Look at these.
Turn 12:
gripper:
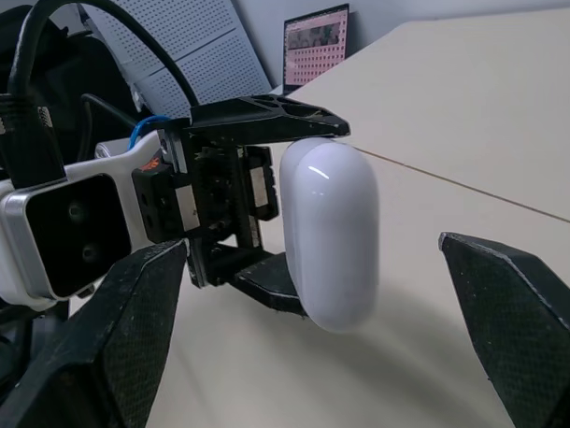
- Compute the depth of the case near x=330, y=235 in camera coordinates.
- 8.9 cm
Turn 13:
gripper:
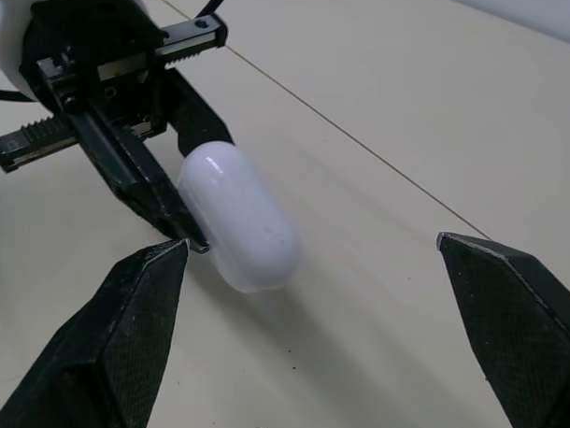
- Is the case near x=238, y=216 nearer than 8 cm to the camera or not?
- no
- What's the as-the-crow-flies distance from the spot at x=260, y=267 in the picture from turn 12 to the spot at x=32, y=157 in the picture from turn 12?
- 10.1 cm
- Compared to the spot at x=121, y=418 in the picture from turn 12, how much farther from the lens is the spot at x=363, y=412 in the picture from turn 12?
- 14.8 cm
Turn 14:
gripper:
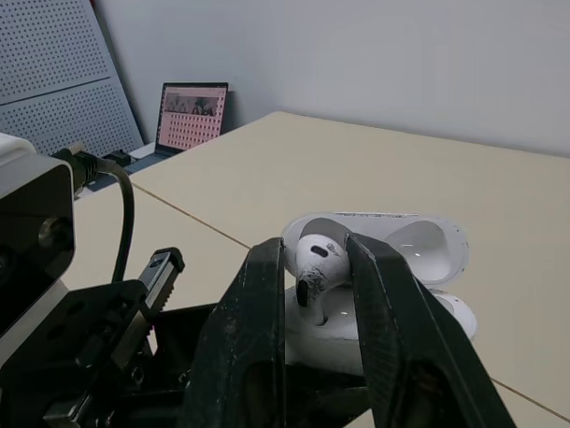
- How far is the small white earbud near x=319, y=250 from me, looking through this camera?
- 9.2 cm
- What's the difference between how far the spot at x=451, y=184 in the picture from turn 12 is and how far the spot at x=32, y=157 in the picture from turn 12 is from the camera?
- 20.5 cm
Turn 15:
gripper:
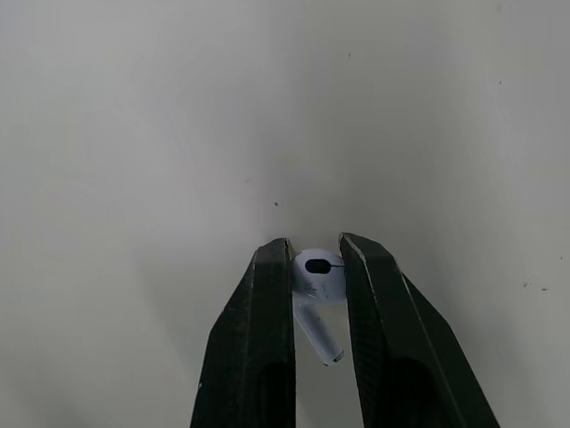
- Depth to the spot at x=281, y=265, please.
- 7.8 cm
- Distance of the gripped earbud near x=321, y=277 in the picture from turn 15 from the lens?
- 9.2 cm
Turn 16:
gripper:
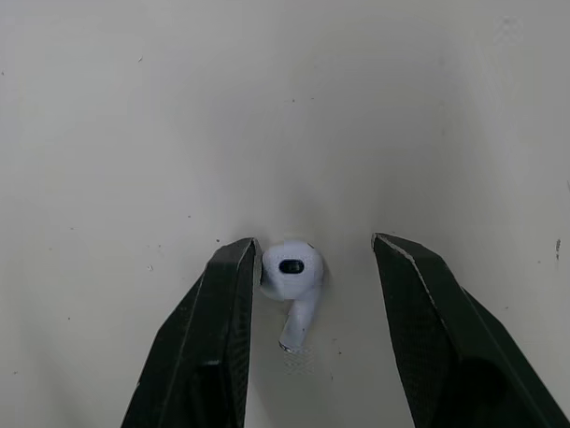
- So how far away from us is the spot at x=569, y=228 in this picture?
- 10.2 cm
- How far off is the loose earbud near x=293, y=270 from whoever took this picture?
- 9.5 cm
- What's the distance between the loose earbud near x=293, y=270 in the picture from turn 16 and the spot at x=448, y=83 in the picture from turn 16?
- 6.5 cm
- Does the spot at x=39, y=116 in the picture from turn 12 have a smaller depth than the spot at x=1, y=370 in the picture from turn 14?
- no
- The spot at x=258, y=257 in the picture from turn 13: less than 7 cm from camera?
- no
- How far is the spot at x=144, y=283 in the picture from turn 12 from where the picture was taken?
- 7.2 cm
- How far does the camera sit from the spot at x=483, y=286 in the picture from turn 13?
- 8.1 cm
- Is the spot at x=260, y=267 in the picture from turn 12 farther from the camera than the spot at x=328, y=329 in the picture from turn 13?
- no
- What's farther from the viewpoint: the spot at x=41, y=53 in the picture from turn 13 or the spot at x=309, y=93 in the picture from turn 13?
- the spot at x=309, y=93 in the picture from turn 13
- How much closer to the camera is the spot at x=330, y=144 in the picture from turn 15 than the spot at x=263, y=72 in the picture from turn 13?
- 31.6 cm
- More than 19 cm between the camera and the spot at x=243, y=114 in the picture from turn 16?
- no
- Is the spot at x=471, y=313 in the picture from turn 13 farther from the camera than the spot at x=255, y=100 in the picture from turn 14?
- no
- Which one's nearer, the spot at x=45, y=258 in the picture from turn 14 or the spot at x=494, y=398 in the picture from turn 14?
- the spot at x=494, y=398 in the picture from turn 14
